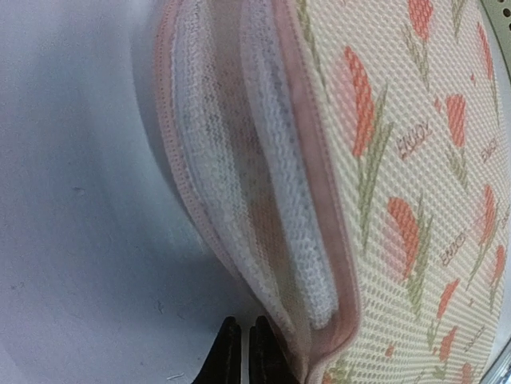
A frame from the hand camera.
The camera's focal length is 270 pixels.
How much should the hand move up or down, in its own frame, to line up with the limp laundry bag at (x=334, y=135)? Use a full sentence.
For the arm to point straight at the limp laundry bag, its up/down shift in the gripper's own frame is 7.1 centimeters up.

Estimate the left/right move needed to align the gripper with the limp laundry bag. Use a full sentence.
I need to move sideways to line up with the limp laundry bag, and the move is 2.2 centimeters to the right.

